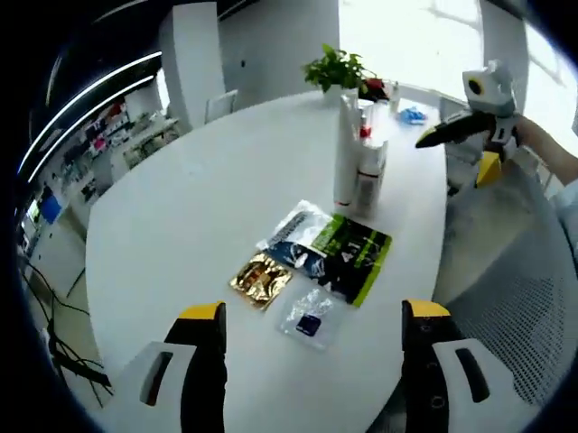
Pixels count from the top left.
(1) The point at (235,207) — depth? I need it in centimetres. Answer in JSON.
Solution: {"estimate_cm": 32.9}
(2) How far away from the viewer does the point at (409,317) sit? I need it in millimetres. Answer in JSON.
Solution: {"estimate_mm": 84}
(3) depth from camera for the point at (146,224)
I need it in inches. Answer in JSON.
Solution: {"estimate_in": 12.5}
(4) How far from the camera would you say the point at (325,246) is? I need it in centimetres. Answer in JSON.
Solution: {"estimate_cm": 25.5}
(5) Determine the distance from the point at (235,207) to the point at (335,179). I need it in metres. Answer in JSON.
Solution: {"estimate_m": 0.188}
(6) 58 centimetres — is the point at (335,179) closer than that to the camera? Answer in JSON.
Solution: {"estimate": true}
